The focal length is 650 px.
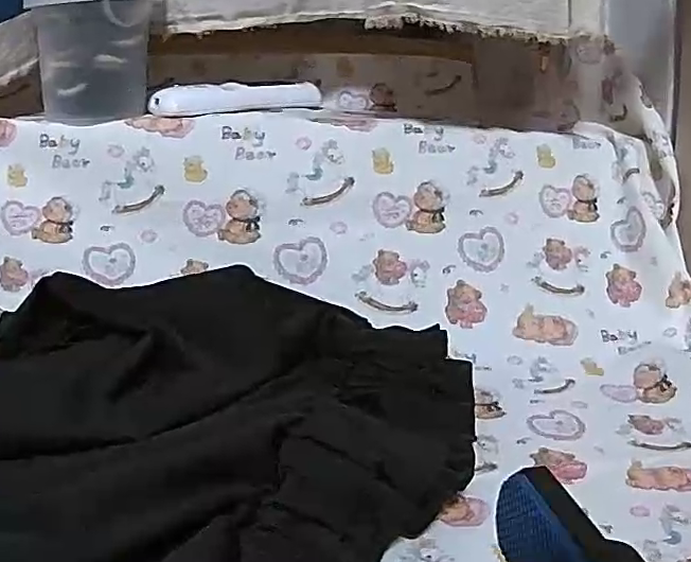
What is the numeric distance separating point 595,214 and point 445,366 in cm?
21.6

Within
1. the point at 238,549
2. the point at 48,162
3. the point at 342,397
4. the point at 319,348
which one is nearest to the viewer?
the point at 238,549

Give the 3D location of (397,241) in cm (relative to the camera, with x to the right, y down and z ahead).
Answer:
(3.7, -2.8, 46.0)

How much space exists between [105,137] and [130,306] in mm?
135

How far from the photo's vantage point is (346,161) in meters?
0.457

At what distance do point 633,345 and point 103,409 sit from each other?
36.2 cm

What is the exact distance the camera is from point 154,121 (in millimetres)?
439

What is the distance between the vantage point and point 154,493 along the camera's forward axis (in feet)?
0.670

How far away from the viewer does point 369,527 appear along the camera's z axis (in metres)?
0.230

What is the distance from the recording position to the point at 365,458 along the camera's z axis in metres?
0.239

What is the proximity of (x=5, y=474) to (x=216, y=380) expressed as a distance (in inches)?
5.07

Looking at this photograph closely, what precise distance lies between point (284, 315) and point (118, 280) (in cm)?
12.4

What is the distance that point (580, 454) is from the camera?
1.071 feet

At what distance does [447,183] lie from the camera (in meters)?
0.469

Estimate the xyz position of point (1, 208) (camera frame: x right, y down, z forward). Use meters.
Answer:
(-0.241, -0.052, 0.412)

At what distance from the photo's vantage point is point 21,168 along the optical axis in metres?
0.424

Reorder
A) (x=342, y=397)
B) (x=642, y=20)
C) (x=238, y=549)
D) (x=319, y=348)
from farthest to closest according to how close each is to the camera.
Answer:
(x=642, y=20) > (x=319, y=348) > (x=342, y=397) > (x=238, y=549)

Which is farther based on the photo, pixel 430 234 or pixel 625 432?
pixel 430 234

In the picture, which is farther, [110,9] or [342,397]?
[110,9]

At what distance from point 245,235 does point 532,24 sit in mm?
244

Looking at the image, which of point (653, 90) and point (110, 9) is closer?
point (110, 9)

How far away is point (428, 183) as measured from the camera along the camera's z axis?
18.37 inches

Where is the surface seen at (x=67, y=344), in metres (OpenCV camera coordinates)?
(-0.162, 0.037, 0.355)
